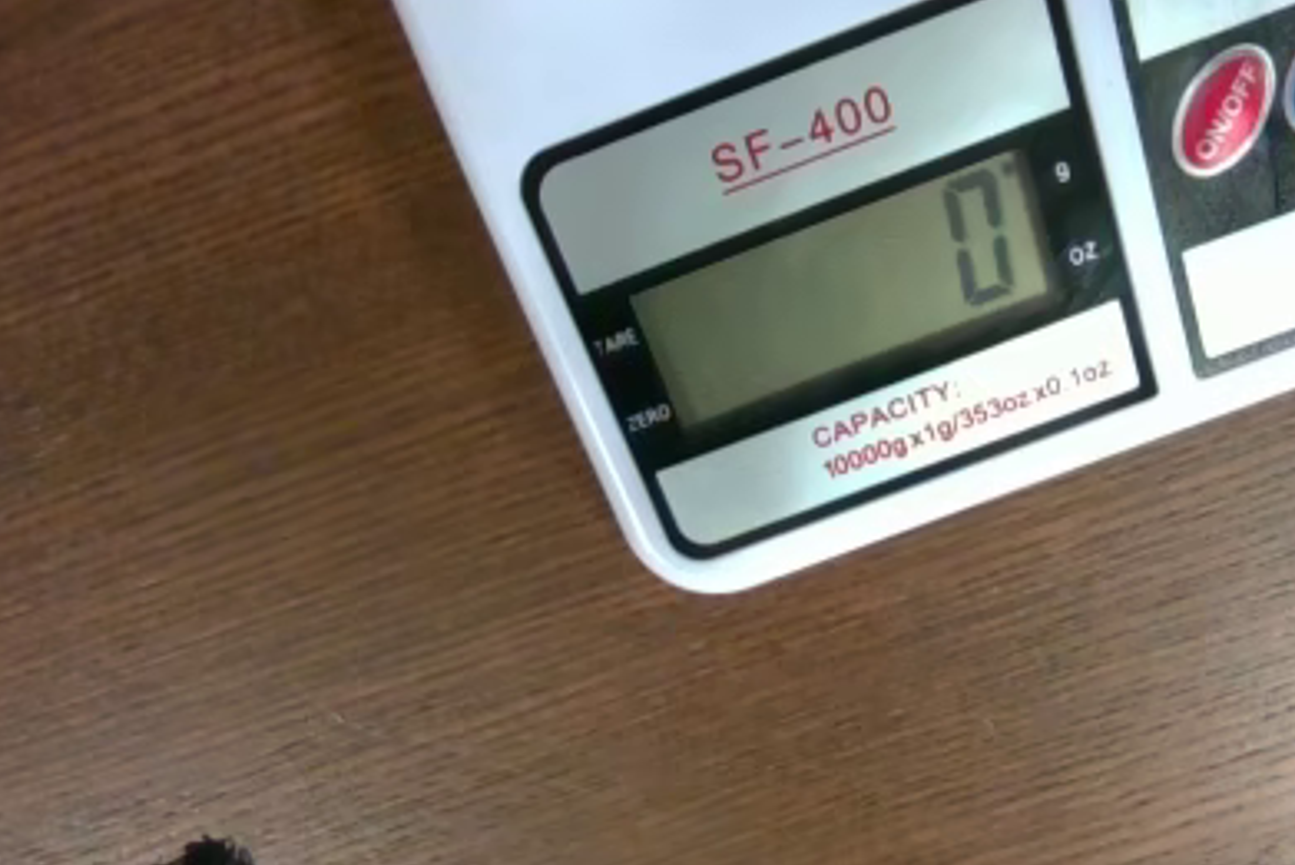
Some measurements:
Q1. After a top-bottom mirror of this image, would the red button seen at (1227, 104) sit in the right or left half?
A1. Right.

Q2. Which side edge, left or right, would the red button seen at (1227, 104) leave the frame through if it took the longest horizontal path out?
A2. Left.

